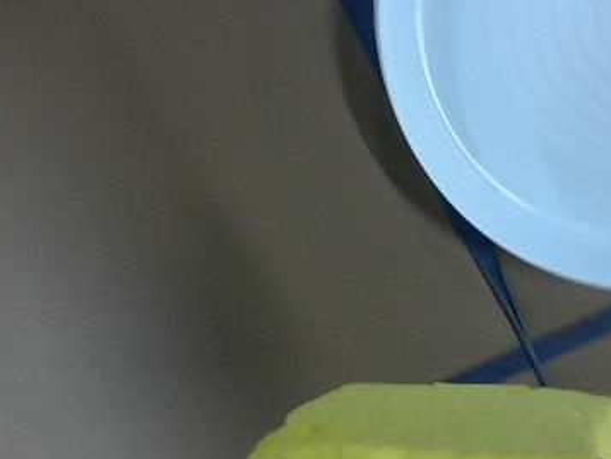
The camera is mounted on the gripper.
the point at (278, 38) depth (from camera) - 25.8 cm
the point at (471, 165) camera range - 25.5 cm
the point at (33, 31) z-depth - 26.8 cm
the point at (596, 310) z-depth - 27.0 cm
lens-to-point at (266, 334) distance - 28.7 cm
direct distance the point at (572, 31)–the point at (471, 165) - 5.2 cm
